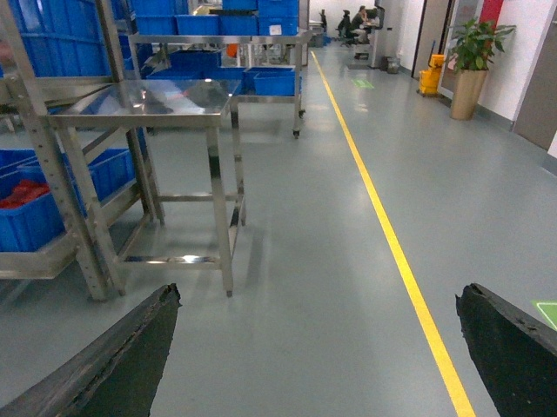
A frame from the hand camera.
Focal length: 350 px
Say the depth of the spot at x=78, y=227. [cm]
126.4 cm
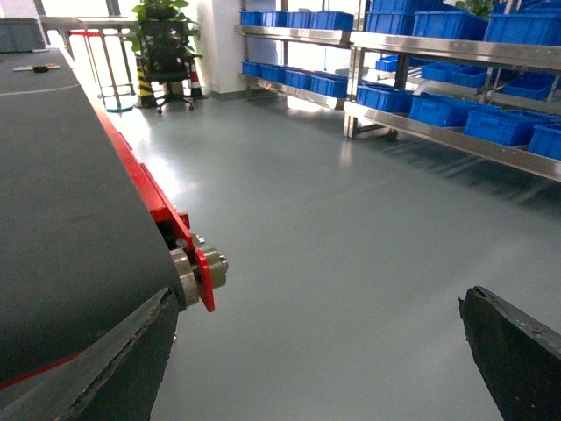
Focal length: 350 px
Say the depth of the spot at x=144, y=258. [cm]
47.4 cm
